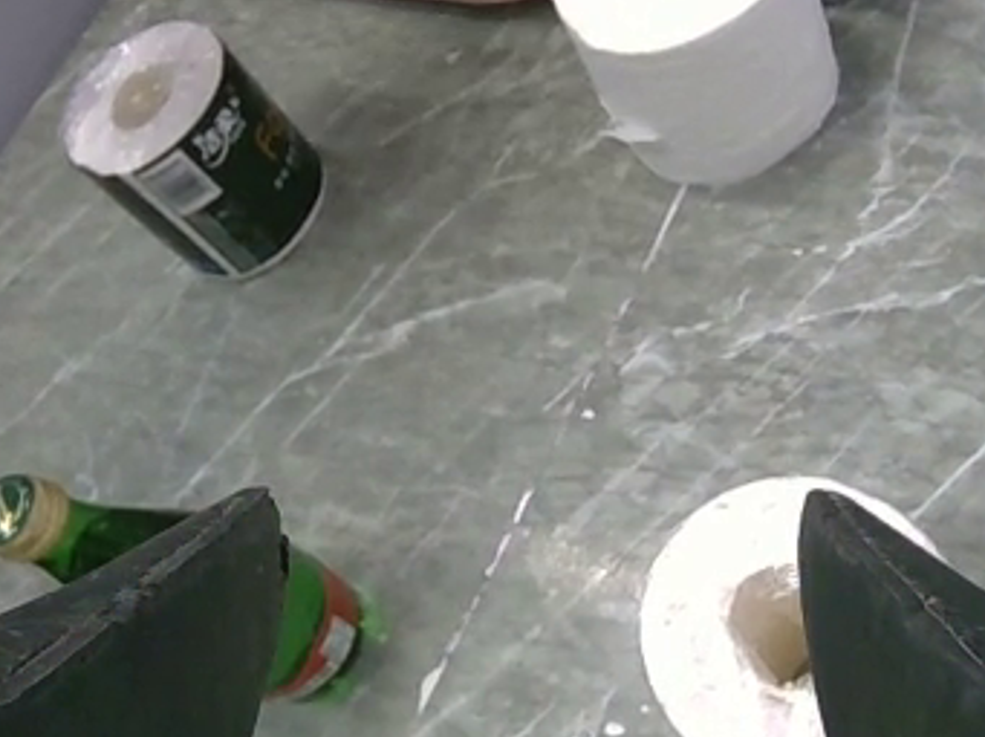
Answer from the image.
Input: Say right or left: where are the gripper jaws relative to the green bottle at [24, 521] in the photo?
Output: right
Input: After the gripper moves 30 cm in its pointing direction, are the fingertips short of the point level with the green bottle at [24, 521]? (yes/no)
Output: no
